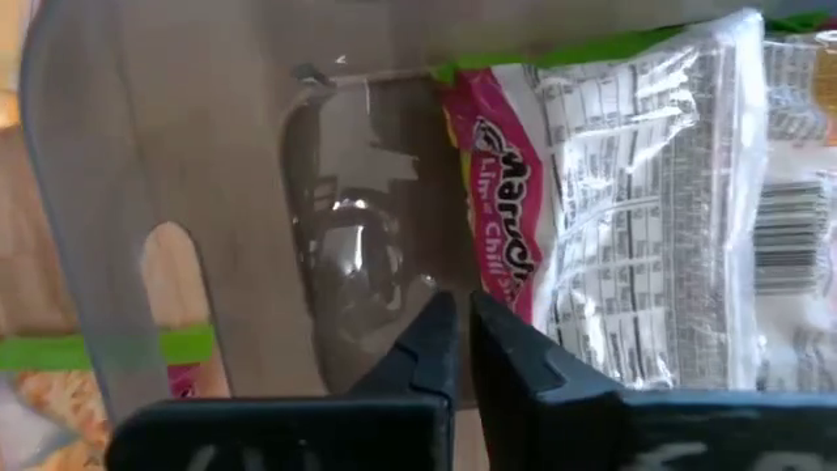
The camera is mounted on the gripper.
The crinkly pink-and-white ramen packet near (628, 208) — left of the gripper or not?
Nope.
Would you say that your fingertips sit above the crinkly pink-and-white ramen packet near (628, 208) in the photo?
Nope.
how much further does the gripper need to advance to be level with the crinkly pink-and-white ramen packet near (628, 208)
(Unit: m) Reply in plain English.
The fingertips would draw even with the crinkly pink-and-white ramen packet near (628, 208) after a forward move of 0.018 metres.
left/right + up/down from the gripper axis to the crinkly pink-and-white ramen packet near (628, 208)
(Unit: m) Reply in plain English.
Aligning the claw with the crinkly pink-and-white ramen packet near (628, 208) in the gripper's frame takes 0.046 metres right and 0.022 metres up.
